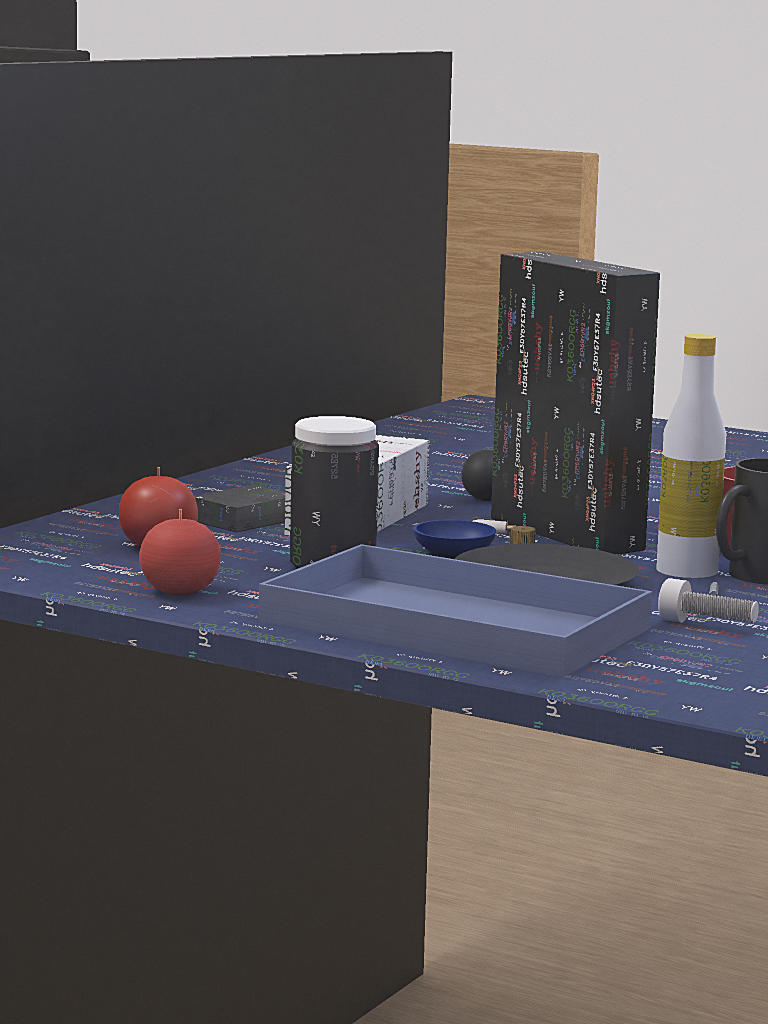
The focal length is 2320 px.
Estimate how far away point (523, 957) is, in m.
3.498
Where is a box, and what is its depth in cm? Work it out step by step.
Position in the image: (575, 399)
Edges: (565, 543), (580, 258)
Apparent size = sqrt((580 - 565)^2 + (543 - 258)^2) = 285 px
Physical size: about 28.9 cm
Distance = focal length * physical size / apparent size = 2320 * 28.9 / 285 = 235.3 cm
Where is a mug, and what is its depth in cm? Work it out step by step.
Position in the image: (746, 522)
Edges: (742, 460), (742, 580)
Apparent size = 580 - 460 = 120 px
Physical size: about 11.8 cm
Distance = focal length * physical size / apparent size = 2320 * 11.8 / 120 = 228.1 cm
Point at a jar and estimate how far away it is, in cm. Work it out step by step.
Position in the image: (332, 487)
Edges: (333, 554), (335, 416)
Apparent size = sqrt((335 - 333)^2 + (554 - 416)^2) = 138 px
Physical size: about 13.5 cm
Distance = focal length * physical size / apparent size = 2320 * 13.5 / 138 = 227.0 cm
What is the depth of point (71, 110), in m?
2.450
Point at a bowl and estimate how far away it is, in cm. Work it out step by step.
Position in the image: (453, 536)
Edges: (416, 538), (493, 538)
Apparent size = 493 - 416 = 77 px
Physical size: about 7.6 cm
Distance = focal length * physical size / apparent size = 2320 * 7.6 / 77 = 229.0 cm
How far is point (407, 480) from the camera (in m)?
2.455
